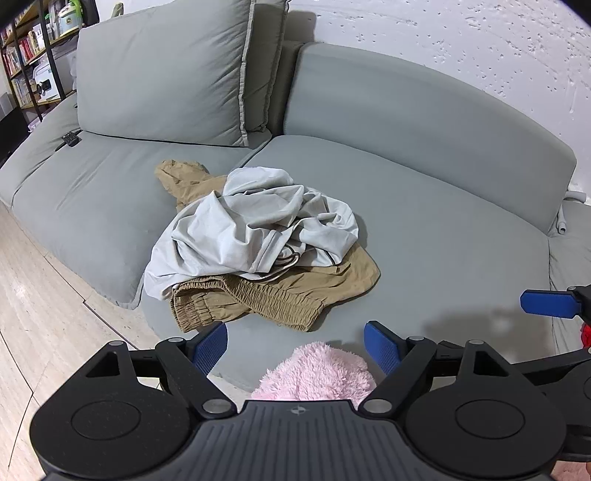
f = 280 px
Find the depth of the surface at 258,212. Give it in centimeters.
38.3 cm

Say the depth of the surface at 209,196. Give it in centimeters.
35.8 cm

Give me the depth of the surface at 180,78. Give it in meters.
0.567 m

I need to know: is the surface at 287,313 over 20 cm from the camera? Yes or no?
yes

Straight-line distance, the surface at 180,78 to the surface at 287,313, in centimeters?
64.9 cm

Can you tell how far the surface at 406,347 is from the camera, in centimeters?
9.8 cm

